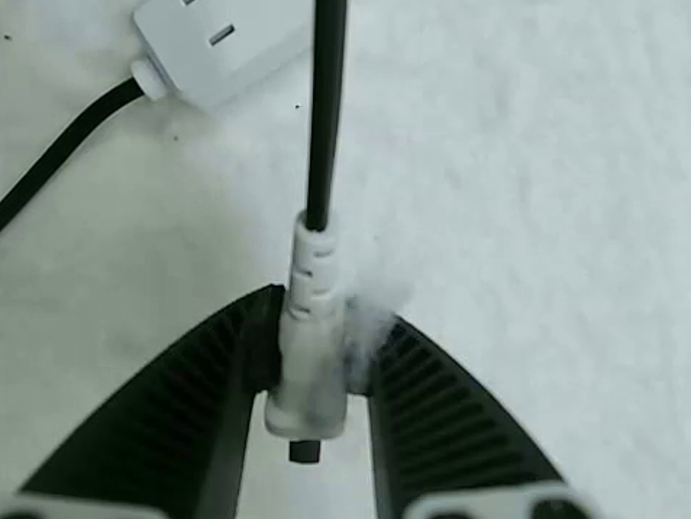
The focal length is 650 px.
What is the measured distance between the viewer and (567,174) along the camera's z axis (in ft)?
0.55

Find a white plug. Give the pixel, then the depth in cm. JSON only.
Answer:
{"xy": [304, 316], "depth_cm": 12.1}

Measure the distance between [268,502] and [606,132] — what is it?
13.0 cm

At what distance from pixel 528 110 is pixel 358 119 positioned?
0.04 metres

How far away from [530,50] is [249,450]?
128 mm

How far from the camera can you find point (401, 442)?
0.329 ft

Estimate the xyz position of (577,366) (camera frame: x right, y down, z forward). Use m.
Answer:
(0.059, 0.027, 0.169)

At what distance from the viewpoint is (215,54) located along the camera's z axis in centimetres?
15.4

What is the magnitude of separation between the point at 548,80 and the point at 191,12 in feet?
0.30

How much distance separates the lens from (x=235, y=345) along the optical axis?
119 mm

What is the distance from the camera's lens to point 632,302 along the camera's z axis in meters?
0.17

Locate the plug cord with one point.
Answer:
(331, 54)

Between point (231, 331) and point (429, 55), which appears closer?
point (231, 331)

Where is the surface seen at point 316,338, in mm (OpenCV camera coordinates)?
(-5, 15, 123)

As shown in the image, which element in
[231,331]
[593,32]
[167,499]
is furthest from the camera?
[593,32]

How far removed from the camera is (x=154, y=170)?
0.580 ft

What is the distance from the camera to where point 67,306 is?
0.591 feet

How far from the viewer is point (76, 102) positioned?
0.18 meters
